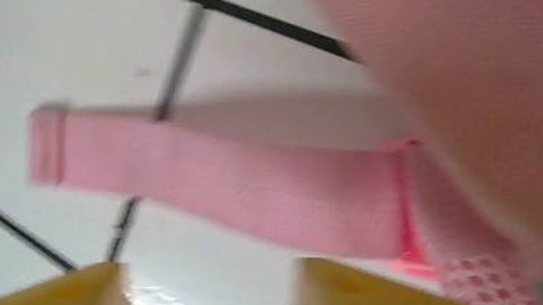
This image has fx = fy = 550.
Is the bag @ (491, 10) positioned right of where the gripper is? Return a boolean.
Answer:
True
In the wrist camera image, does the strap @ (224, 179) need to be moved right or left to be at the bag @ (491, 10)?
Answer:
Right
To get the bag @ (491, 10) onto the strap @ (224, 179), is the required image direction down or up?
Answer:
Down
